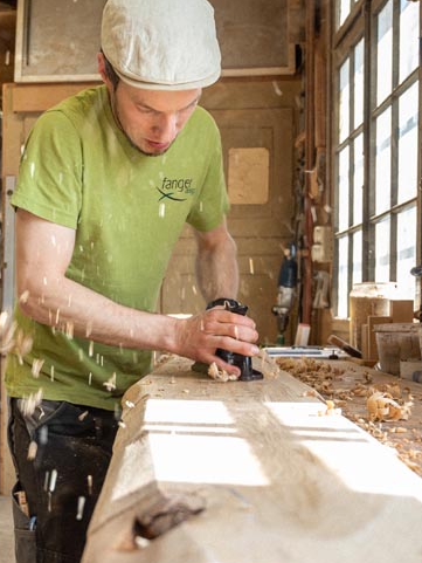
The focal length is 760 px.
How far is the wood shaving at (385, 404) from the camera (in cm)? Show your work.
Endpoints: (366, 403), (409, 414)
Actual span ≈ 6.6 cm
Span in pixels = √((409 − 366)² + (414 − 403)²) = 44 px
Distance from the camera = focal length × actual span / span in pixels = 760 × 6.6 / 44 = 114.0 cm
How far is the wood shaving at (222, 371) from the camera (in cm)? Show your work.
Endpoints: (208, 365), (237, 380)
Actual span ≈ 5.9 cm
Span in pixels = √((237 − 208)² + (380 − 365)²) = 33 px
Distance from the camera = focal length × actual span / span in pixels = 760 × 5.9 / 33 = 135.9 cm
